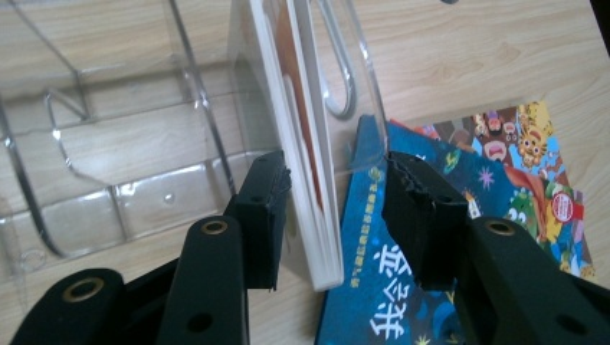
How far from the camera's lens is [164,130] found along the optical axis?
265 mm

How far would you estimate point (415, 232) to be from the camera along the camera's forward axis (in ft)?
0.278

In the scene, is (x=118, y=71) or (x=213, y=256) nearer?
(x=213, y=256)

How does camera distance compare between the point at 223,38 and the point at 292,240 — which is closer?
the point at 292,240

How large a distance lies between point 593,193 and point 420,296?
316mm

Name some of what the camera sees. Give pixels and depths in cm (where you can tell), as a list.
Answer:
- clear acrylic rack (130, 209)
- thin white-edged book (302, 144): 15.6 cm

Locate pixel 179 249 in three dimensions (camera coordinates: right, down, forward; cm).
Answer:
(-10.4, 6.3, 25.6)

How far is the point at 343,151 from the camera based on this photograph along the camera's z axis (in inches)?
6.70

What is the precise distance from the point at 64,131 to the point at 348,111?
22.5 centimetres

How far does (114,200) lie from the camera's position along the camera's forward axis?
247mm

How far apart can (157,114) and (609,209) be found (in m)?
0.561

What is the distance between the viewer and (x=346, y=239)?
0.269 metres

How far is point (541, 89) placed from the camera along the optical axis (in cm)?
40.5

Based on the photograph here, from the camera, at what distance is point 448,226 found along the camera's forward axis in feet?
0.252

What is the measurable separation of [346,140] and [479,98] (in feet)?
0.929

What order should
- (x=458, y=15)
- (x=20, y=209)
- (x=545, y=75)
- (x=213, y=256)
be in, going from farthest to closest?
(x=545, y=75), (x=458, y=15), (x=20, y=209), (x=213, y=256)

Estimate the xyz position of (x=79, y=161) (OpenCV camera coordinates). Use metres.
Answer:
(-0.177, -0.009, 0.244)

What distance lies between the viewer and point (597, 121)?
0.429m
